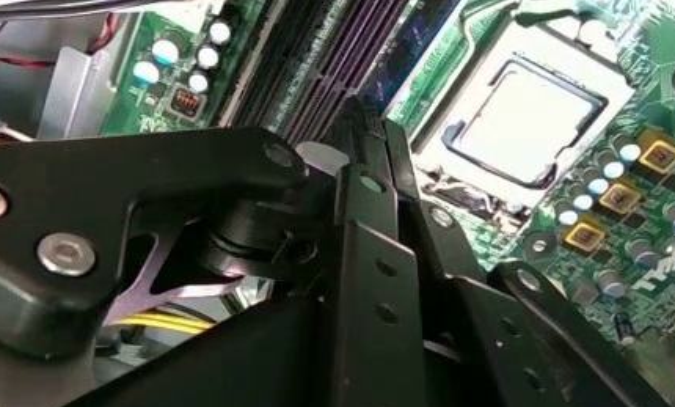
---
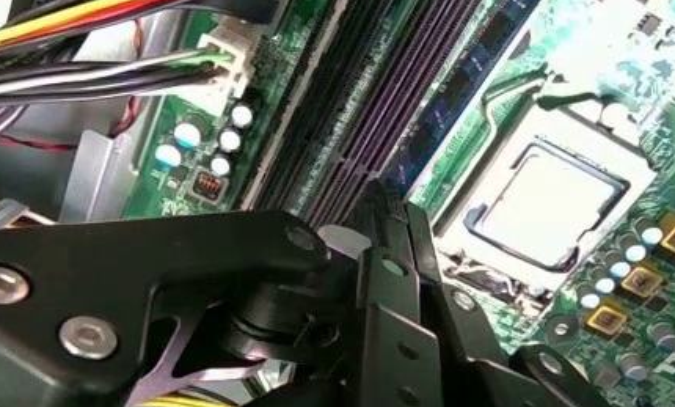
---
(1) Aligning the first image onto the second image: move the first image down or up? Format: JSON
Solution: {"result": "down"}
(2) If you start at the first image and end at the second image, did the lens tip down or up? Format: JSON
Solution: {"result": "up"}
